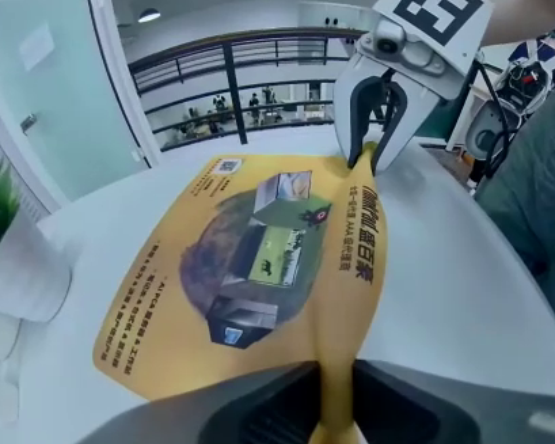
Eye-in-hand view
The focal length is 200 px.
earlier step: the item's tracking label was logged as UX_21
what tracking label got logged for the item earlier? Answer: the item's tracking label was logged as UX_21.
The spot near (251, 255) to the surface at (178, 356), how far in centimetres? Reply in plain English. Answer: Taking depth into account, the spot near (251, 255) and the surface at (178, 356) are 9.5 centimeters apart.
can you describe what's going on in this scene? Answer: a printed sheet or bag is being pinched and pulled between two grippers over a table. there's a plant pot off to the left, and a railing behind the table looks out over a lower indoor area. part of a person is visible on the right.
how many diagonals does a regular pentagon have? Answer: a regular pentagon has five diagonals.
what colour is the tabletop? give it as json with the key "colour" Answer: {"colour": "white"}
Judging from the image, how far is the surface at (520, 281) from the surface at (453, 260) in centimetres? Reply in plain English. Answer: As the crow flies, the surface at (520, 281) to the surface at (453, 260) is 8.8 centimeters.
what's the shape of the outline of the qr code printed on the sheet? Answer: roughly square
